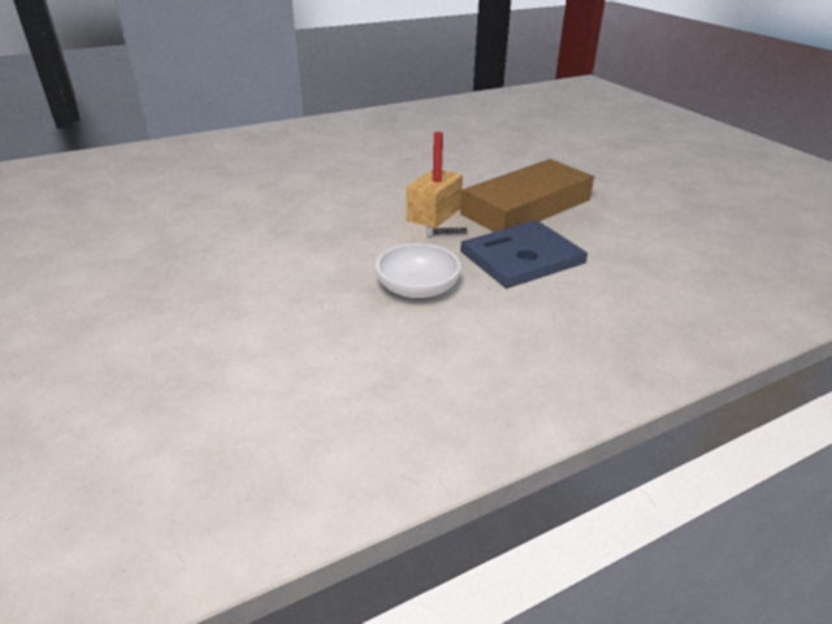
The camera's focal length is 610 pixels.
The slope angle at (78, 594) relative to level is 0°.
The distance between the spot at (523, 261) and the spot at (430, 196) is 16 cm.
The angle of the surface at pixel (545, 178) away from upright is 90°.
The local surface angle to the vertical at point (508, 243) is 84°.
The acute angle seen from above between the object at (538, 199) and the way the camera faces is 51°.
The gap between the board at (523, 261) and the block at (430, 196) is 7 cm.
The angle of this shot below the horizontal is 36°.
